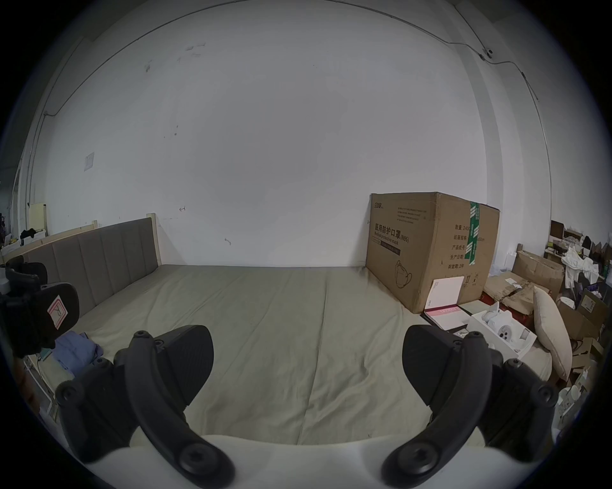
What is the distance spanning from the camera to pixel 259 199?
3.484 feet

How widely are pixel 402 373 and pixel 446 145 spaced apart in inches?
63.02

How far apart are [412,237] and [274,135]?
3.128 ft

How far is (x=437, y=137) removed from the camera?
101.0 cm

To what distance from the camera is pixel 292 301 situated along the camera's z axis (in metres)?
0.747

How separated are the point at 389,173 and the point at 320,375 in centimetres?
119.1

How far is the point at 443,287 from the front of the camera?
614 millimetres

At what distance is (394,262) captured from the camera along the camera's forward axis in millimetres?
832

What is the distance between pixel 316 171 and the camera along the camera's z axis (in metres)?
1.050

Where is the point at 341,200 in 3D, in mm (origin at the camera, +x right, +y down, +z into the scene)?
(223, -279, 1107)

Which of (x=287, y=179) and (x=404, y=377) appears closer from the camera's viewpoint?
(x=404, y=377)

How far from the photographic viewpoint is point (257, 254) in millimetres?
1141

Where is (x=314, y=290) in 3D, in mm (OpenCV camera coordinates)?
(39, 219, 850)

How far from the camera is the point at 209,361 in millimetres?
77

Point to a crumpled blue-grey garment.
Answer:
(78,351)

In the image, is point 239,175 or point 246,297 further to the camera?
point 239,175

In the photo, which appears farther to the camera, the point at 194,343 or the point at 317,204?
the point at 317,204

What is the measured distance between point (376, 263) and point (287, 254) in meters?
0.562
